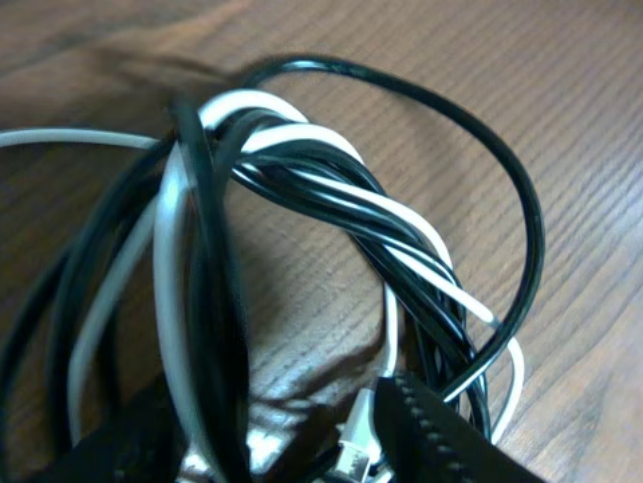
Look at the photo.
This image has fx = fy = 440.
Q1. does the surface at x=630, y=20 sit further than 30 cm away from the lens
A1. Nope.

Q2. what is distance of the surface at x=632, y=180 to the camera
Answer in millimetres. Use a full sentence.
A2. The surface at x=632, y=180 appears at a camera distance of 185 mm.

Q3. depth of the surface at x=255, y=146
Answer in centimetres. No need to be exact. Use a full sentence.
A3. The surface at x=255, y=146 sits 11 cm from the camera.

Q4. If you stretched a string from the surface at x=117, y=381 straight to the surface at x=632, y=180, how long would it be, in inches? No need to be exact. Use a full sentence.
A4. The segment joining the surface at x=117, y=381 and the surface at x=632, y=180 has a length of 8 in.

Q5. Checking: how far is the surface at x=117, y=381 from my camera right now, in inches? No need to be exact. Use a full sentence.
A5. The surface at x=117, y=381 sits 4 in from the camera.

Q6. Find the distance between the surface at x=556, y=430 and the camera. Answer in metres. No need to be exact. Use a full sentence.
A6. From the lens, the surface at x=556, y=430 is about 0.16 m away.

